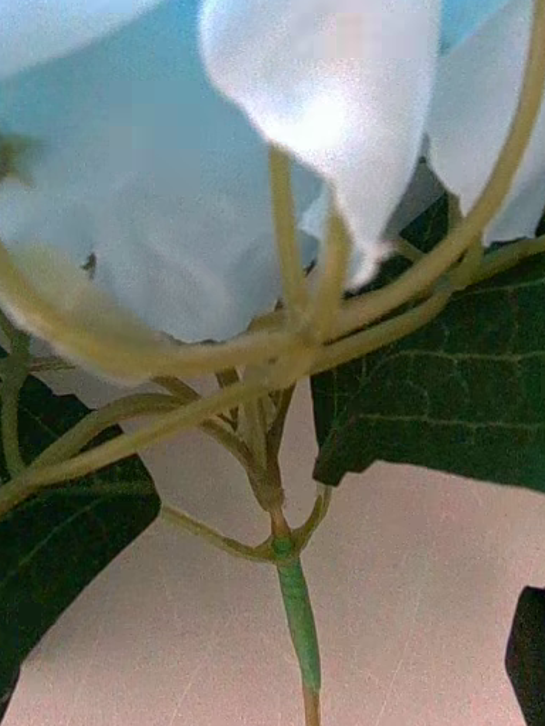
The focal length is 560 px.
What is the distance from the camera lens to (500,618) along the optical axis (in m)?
0.126

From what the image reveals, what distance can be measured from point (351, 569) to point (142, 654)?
44 millimetres

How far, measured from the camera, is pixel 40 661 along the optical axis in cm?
10.8

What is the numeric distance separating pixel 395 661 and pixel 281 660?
0.083ft

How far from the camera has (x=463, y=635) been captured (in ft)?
0.410

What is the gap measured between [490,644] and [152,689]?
2.90 inches

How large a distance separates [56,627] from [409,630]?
0.072 meters

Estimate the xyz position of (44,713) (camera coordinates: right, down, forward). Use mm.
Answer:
(-44, 69, 111)

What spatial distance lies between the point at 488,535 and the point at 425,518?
0.016m

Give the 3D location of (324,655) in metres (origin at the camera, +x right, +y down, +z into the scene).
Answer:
(0.011, 0.061, 0.120)

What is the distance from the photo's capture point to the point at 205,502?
105mm

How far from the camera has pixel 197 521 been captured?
0.105 metres

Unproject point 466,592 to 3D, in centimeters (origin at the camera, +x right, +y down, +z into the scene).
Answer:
(4.1, 4.9, 12.2)

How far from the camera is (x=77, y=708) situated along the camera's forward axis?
112mm

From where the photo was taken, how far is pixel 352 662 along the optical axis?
0.398ft

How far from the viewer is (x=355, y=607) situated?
0.386ft

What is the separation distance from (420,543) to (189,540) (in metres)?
0.047

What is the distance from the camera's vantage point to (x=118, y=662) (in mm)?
111
